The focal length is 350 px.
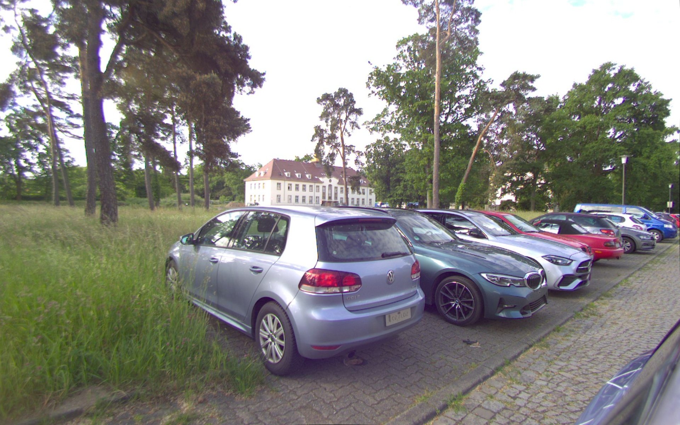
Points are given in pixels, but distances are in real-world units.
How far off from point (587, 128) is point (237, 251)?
86.2m

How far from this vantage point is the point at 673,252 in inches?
532

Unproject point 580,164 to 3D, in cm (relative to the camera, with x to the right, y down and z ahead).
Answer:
(4581, -793, 6572)

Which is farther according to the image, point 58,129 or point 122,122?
point 58,129

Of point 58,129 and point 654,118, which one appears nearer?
point 58,129

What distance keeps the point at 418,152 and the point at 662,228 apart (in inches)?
1391

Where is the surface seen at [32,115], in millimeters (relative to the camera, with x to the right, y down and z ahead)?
(-35898, -10554, 41614)

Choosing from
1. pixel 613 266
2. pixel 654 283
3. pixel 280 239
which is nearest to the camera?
pixel 280 239

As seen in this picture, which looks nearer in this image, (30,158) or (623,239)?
(623,239)

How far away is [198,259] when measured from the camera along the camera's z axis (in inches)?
172

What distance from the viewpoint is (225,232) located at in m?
4.11

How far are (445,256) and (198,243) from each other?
130 inches

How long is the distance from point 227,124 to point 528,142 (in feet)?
191

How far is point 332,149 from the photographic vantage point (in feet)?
205

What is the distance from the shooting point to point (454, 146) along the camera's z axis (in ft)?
167

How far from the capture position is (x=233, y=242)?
3.94 m

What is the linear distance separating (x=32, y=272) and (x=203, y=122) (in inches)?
259

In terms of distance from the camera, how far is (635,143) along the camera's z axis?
58.5 m

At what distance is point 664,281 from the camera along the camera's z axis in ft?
25.2

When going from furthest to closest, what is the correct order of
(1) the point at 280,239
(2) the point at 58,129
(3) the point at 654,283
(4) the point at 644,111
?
(4) the point at 644,111 > (2) the point at 58,129 > (3) the point at 654,283 > (1) the point at 280,239

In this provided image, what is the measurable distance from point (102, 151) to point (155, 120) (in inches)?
69.5

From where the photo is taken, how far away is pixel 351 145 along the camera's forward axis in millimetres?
62233

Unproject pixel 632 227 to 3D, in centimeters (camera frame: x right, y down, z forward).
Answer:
(1136, 70, 1344)
